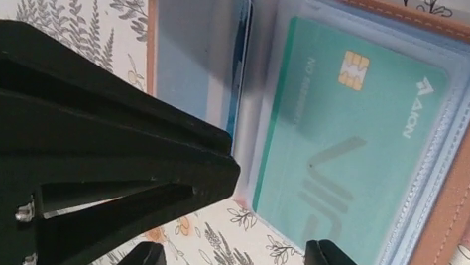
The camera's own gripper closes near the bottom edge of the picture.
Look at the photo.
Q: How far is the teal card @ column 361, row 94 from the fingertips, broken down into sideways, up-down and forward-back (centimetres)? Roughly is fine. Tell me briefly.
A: About 4 cm right, 2 cm up and 5 cm forward.
